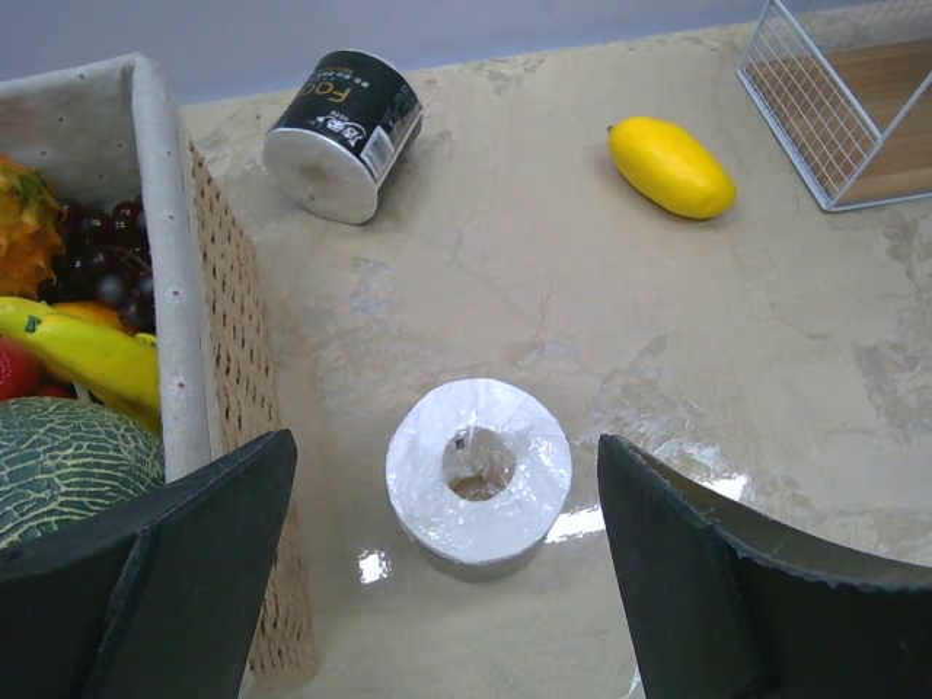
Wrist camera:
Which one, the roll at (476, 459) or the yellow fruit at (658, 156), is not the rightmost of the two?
the roll
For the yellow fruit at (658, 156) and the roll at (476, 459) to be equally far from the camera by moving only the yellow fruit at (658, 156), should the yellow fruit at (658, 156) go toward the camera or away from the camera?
toward the camera
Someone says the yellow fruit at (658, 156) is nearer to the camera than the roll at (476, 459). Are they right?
no
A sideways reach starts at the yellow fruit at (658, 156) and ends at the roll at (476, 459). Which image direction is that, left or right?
left
